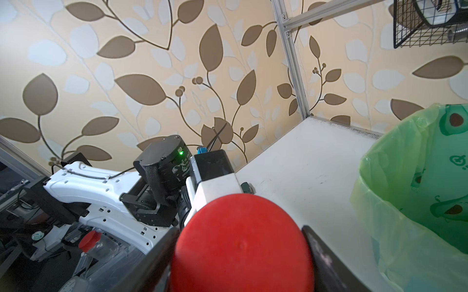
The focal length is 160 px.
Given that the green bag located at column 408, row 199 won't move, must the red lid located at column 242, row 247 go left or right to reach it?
right

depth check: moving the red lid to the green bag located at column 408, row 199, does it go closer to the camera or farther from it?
farther

